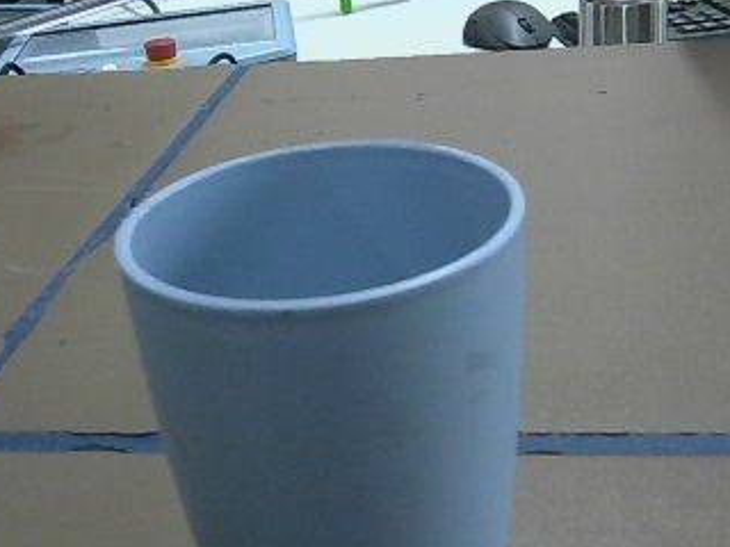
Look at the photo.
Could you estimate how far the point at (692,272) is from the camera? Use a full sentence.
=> Looking through the camera, the point at (692,272) is about 39.0 cm away.
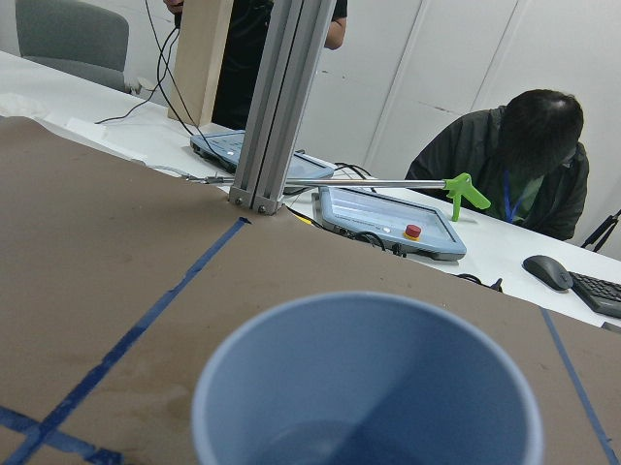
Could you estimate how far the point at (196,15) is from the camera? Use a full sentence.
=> Looking through the camera, the point at (196,15) is about 112.8 cm away.
